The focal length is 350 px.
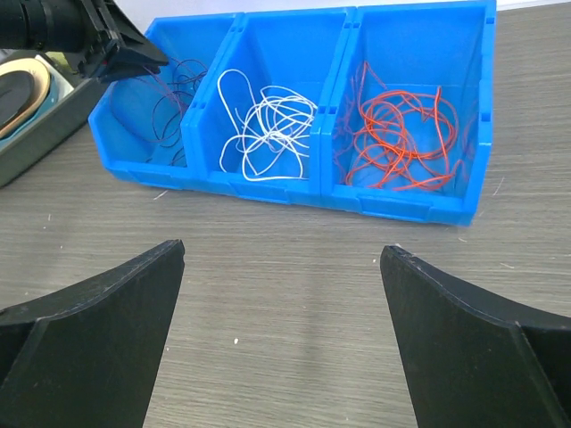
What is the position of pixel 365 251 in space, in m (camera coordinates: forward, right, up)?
(0.390, 0.087, -0.043)

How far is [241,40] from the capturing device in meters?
0.45

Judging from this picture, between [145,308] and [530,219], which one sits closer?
[145,308]

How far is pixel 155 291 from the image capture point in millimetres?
121

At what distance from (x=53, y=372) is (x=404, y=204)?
33.0 cm

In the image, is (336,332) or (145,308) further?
(336,332)

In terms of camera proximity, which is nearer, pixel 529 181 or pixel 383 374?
pixel 383 374

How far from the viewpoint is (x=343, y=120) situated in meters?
0.38

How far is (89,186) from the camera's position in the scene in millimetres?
538

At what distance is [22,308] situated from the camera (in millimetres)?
79

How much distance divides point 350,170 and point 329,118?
0.348 ft

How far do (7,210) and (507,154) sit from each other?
0.72 m

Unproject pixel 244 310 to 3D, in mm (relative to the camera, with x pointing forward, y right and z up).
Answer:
(388, -47, -108)

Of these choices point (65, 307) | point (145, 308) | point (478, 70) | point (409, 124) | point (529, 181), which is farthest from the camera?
point (409, 124)

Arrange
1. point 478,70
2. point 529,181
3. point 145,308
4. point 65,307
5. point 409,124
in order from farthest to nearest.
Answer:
point 409,124 → point 529,181 → point 478,70 → point 145,308 → point 65,307

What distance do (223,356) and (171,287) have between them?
0.860ft

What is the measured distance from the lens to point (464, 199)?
1.068 feet

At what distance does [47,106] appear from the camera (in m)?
0.58

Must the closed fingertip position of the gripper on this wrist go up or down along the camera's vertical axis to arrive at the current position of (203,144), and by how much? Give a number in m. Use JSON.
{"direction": "up", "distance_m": 0.098}

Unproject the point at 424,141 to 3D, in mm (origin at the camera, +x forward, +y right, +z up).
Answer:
(438, 173, 91)

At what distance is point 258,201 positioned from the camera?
45.5 cm

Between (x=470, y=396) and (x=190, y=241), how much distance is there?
40.5 centimetres

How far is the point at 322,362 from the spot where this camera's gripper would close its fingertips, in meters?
0.24

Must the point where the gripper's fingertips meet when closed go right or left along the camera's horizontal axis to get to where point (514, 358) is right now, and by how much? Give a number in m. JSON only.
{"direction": "right", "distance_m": 0.045}

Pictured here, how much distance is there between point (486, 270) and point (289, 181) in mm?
224

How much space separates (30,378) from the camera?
0.06 m

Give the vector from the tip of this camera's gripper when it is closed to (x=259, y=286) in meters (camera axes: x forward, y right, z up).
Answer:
(0.249, -0.029, -0.065)
